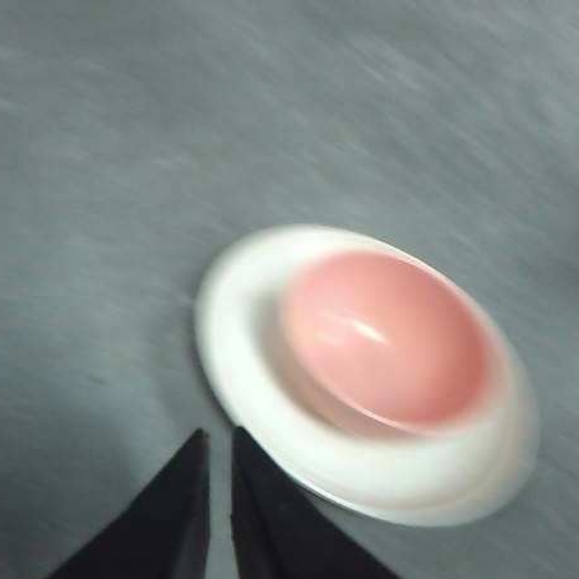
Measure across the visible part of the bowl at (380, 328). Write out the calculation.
Real span ≈ 12.0 cm
Edges: (285, 338), (489, 345)
Apparent span = √((489 - 285)² + (345 - 338)²) = 204 px
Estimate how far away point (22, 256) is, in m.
0.374
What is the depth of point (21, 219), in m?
0.393
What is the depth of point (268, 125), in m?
0.525
